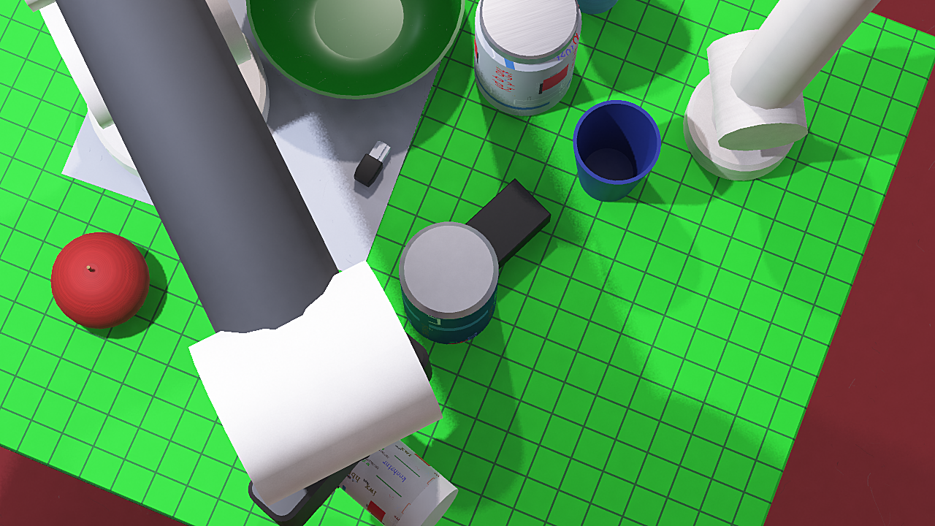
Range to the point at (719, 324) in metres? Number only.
1.38
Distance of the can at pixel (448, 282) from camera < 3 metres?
yes
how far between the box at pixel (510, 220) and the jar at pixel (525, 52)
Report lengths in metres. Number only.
0.15
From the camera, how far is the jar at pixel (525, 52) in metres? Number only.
1.29
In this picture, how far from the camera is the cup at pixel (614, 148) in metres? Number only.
1.41
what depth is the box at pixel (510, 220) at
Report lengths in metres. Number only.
1.37
